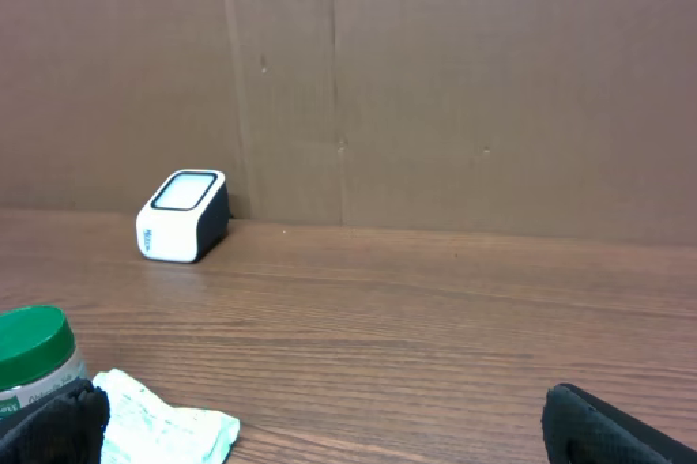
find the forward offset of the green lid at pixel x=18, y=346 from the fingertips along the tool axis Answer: about 15.9 centimetres
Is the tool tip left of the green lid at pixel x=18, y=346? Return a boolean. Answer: false
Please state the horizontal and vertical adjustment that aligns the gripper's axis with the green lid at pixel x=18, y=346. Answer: 20.7 centimetres left, 10.9 centimetres down
